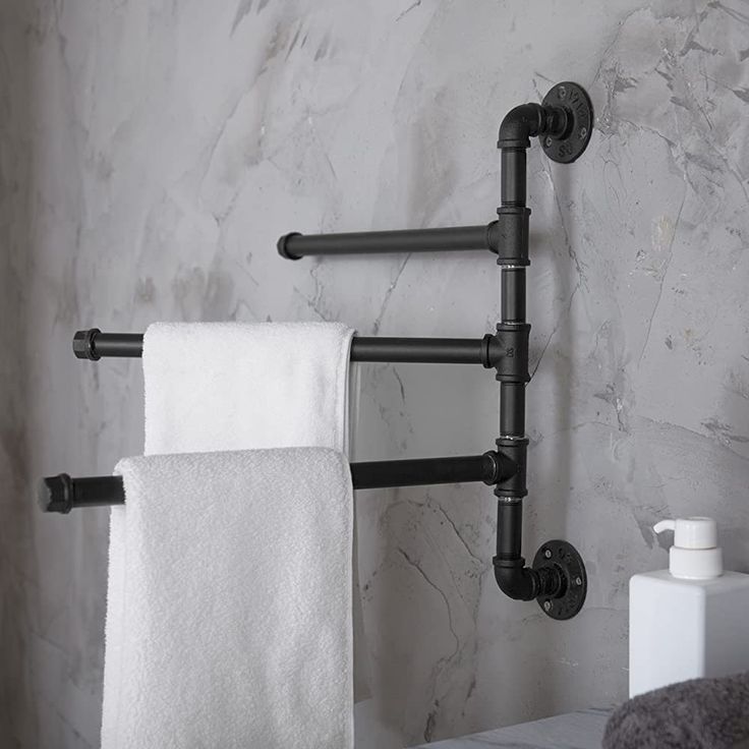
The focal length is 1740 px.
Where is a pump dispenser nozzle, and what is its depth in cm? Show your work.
Pixel: (693, 548)
Edge pixels: (678, 518), (709, 578)
Size in the image = sqrt((709 - 678)**2 + (578 - 518)**2) = 68 px
True size ~ 5.2 cm
Depth = focal length * true size / size in the image = 1740 * 5.2 / 68 = 133.1 cm
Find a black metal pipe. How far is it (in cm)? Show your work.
Pixel: (362, 475)
Edge pixels: (37, 496), (513, 467)
Size in the image = sqrt((513 - 37)**2 + (496 - 467)**2) = 477 px
True size ~ 40.5 cm
Depth = focal length * true size / size in the image = 1740 * 40.5 / 477 = 147.7 cm
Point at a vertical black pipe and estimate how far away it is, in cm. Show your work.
Pixel: (513, 177)
Edge pixels: (513, 149), (513, 205)
Size in the image = 205 - 149 = 56 px
True size ~ 4.9 cm
Depth = focal length * true size / size in the image = 1740 * 4.9 / 56 = 152.2 cm
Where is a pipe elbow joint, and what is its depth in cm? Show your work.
Pixel: (520, 126)
Edge pixels: (500, 148), (539, 104)
Size in the image = sqrt((539 - 500)**2 + (148 - 104)**2) = 59 px
True size ~ 5.2 cm
Depth = focal length * true size / size in the image = 1740 * 5.2 / 59 = 153.4 cm
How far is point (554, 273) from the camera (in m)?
1.60
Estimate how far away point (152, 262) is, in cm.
220.6
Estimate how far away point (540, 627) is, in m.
1.63
